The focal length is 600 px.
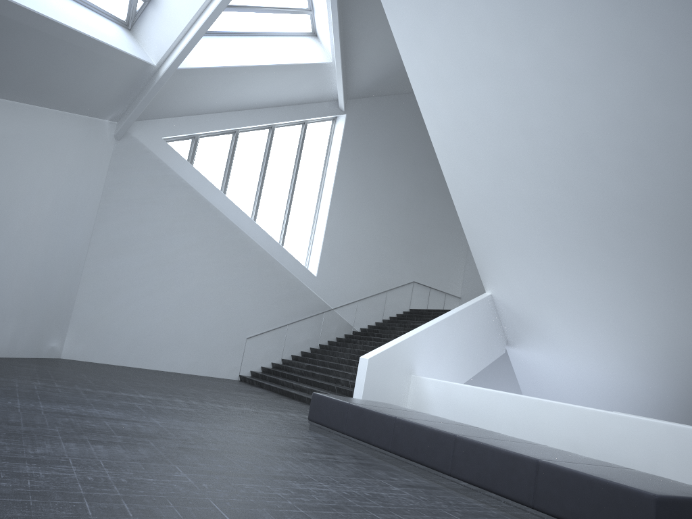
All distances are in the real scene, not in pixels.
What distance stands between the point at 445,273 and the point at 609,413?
53.7ft

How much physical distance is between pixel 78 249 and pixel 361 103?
37.6 feet

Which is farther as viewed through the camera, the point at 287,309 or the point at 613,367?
the point at 287,309

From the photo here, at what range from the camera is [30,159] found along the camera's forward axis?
38.8ft

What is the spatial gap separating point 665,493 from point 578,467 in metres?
0.82

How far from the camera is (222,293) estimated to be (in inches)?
691

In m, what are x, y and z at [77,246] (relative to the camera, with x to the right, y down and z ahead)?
(-6.38, -0.30, 14.23)

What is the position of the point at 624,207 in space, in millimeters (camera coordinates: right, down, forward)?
(4865, -916, 10484)

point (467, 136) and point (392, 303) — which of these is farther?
point (392, 303)

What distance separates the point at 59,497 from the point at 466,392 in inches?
366

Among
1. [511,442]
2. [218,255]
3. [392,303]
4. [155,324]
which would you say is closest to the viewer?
[511,442]

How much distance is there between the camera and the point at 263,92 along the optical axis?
17.6 m

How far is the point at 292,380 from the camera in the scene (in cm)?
1658

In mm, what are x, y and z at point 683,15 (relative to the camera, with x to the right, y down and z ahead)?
(4211, -3039, 7475)

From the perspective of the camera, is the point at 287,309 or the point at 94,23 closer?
the point at 94,23

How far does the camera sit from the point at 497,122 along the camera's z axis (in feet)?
38.9

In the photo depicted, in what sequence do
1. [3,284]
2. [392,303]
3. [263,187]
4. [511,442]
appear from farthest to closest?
[392,303], [263,187], [3,284], [511,442]

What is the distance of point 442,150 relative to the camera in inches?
559

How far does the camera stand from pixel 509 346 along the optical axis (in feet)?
60.2

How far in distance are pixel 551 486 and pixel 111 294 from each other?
12.6 metres

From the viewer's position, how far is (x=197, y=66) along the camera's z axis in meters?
14.9

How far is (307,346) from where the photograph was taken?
1991 centimetres

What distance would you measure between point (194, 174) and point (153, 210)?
166 cm
